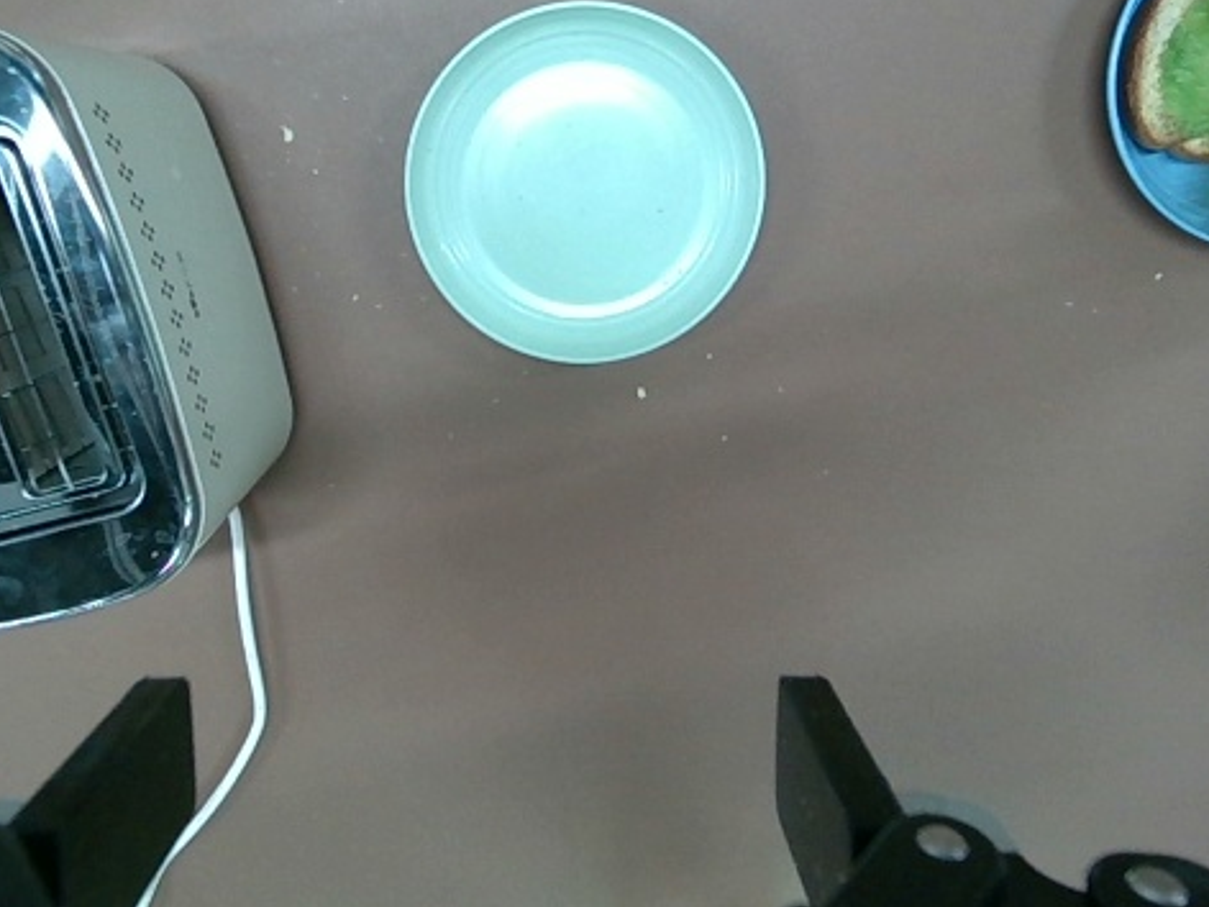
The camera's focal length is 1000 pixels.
Q1. If I push the toaster from its right side, will it move away from the centre or toward the centre of the photo?
A1. away from the centre

Q2. I want a half-size crop that excludes the toaster. Which half do I discard, left or right?
A2. left

